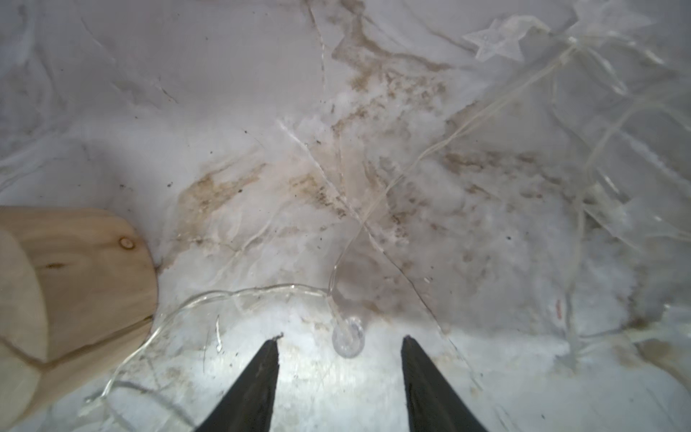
Q1. Give me the range from the camera to point (437, 108). Measure in centimeters. Roughly is fine. Digits only.
A1. 12

Q2. Can you tell how far point (200, 118) is from the camera? Measure in centimeters. Roughly is fine. Digits only.
A2. 14

Q3. i need the depth for point (302, 42)
Measure in centimeters. Roughly is fine. Digits only.
A3. 13

Q4. Can you measure point (125, 322) to point (200, 118)? Measure in centimeters. Roughly is fine. Digits only.
A4. 11

Q5. So how far away from us is point (609, 213) in this picture? Measure in centimeters. Roughly is fine. Digits only.
A5. 11

Q6. What's the distance to point (183, 208) from the camera position? Measure in centimeters. Roughly is fine. Digits only.
A6. 14

Q7. Find the distance between point (302, 42) and point (183, 208). Measure in centimeters. Roughly is fine. Digits only.
A7. 11

Q8. What's the camera's distance to point (125, 322)? Measure in centimeters. Roughly is fine. Digits only.
A8. 13

